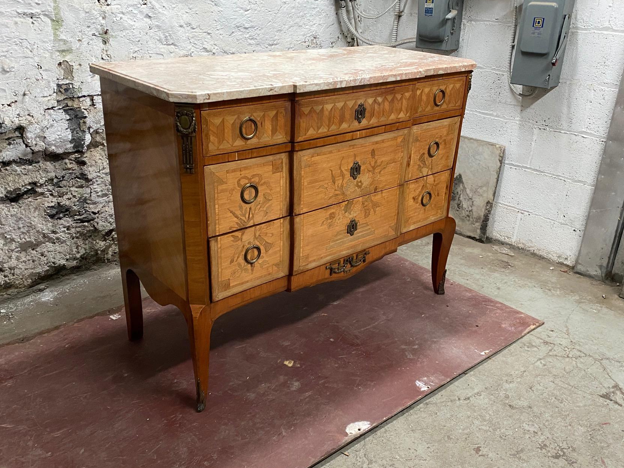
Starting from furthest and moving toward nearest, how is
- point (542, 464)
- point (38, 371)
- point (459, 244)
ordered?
point (459, 244)
point (38, 371)
point (542, 464)

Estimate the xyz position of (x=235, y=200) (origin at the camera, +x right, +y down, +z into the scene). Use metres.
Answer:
(-0.22, -0.09, 1.61)

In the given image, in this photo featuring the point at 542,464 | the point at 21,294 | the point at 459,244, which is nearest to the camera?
the point at 542,464

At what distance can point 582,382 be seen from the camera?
2.00 m

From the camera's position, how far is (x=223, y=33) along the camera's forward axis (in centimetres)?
277

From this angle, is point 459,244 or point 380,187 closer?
point 380,187

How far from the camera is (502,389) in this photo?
77.1 inches

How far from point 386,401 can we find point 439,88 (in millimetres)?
1143

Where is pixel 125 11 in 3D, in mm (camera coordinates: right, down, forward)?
(-799, -952, 2405)

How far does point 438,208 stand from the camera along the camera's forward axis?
2.33 meters

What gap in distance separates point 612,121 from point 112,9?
7.40ft

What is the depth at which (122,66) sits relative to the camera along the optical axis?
5.90 ft

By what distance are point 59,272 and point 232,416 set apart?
125 cm

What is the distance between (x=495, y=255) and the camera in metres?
2.99

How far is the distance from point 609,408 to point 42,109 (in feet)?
7.94

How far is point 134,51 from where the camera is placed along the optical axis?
8.17 feet

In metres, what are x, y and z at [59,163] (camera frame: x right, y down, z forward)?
(-1.09, -0.30, 2.41)

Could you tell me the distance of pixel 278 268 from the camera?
1.81 meters

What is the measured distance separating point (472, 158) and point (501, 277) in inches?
28.5

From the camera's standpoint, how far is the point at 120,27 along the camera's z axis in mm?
2413

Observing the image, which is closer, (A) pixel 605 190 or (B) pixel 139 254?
(B) pixel 139 254

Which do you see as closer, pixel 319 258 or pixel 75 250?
pixel 319 258

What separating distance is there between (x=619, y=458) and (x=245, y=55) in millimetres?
1846
